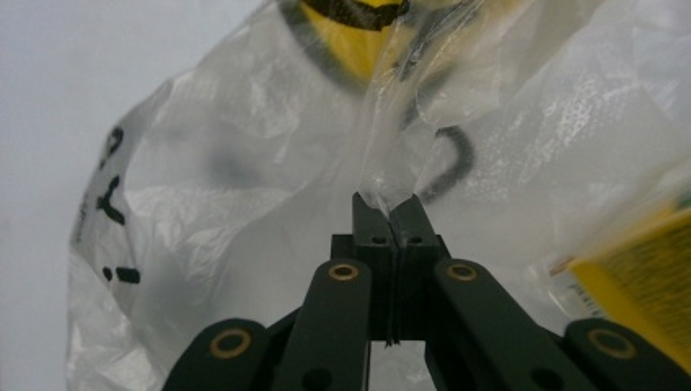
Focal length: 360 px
Question: In this picture, how far from the camera is the point at [167, 310]?
Answer: approx. 112 mm

Question: In this picture, how far from the camera is the point at [395, 201]?
Answer: approx. 105 mm

Question: In this picture, how far from the camera is the point at [23, 92]?
Answer: approx. 168 mm

Question: In this picture, how far from the camera is the point at [401, 321]?
Answer: approx. 79 mm

Question: In this picture, how far from the camera is the point at [108, 77]?
Answer: approx. 171 mm

